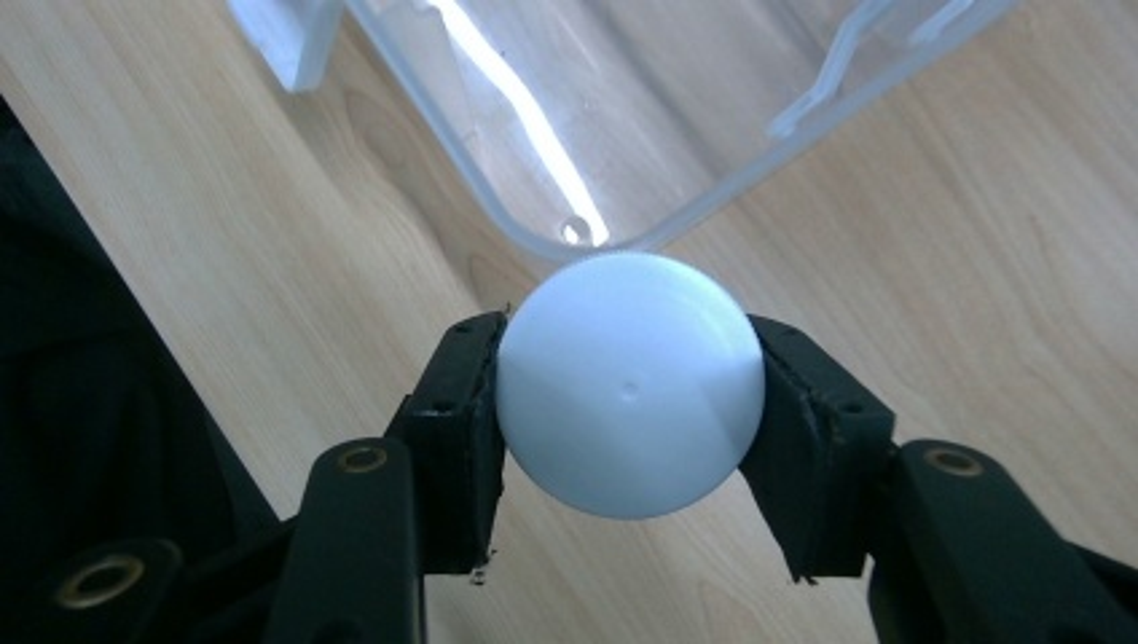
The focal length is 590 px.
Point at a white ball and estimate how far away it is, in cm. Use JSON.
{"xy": [629, 355], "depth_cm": 8.4}
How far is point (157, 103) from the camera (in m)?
0.270
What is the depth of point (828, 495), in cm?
7.2
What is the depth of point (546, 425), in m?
0.086
